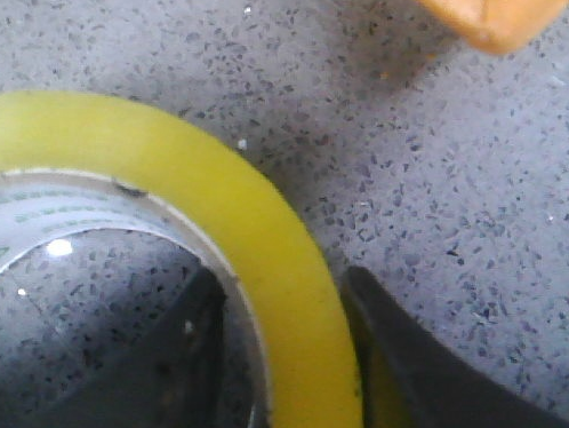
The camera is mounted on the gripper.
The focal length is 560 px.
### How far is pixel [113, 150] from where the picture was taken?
94 millimeters

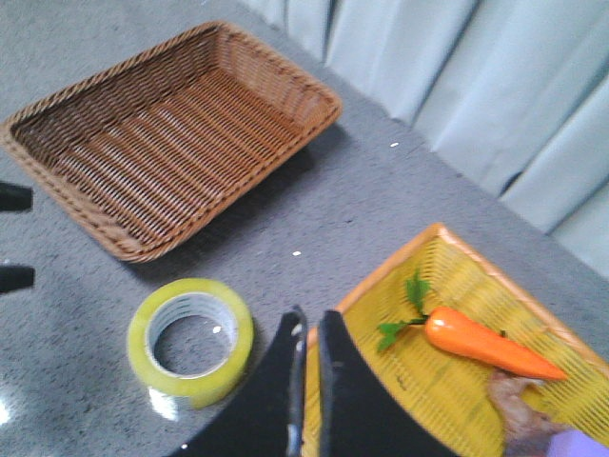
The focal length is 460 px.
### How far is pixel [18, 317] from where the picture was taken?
452 millimeters

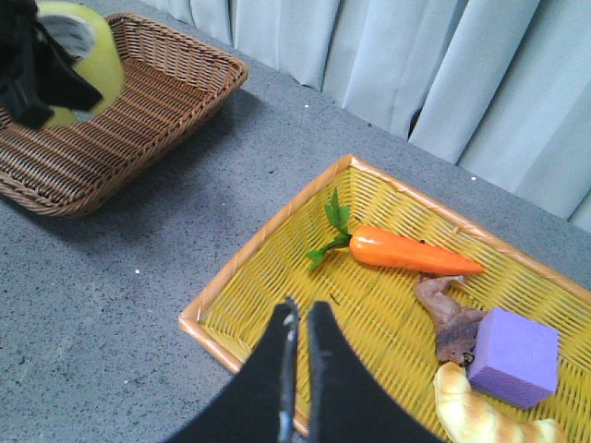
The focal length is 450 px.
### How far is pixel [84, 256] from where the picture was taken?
479 millimeters

